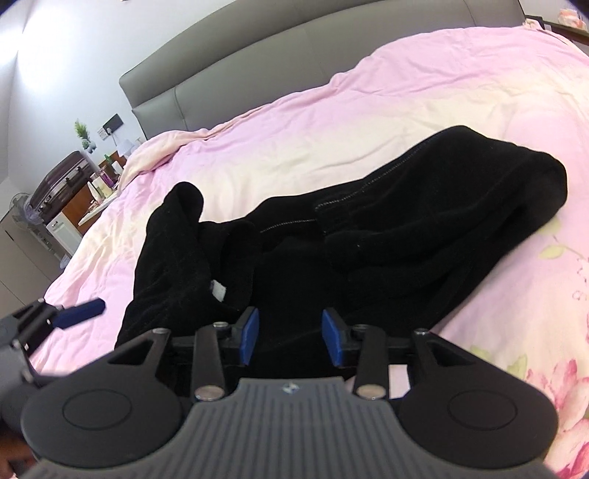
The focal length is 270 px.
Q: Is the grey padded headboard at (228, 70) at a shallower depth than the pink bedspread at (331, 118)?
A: No.
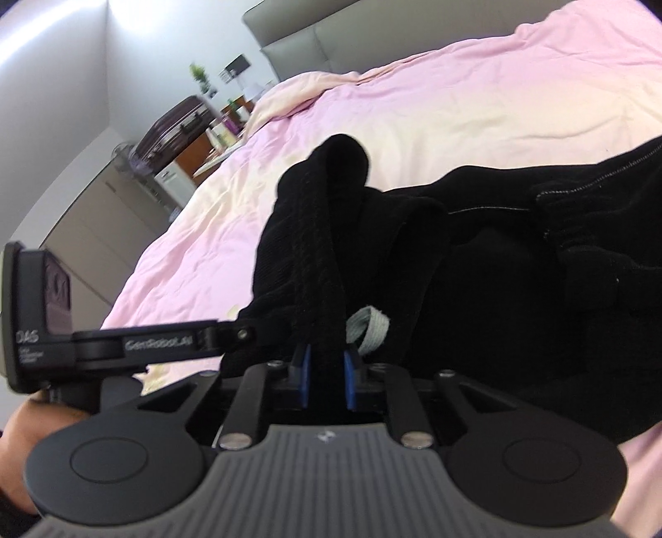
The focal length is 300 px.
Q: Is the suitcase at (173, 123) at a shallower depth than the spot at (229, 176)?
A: No.
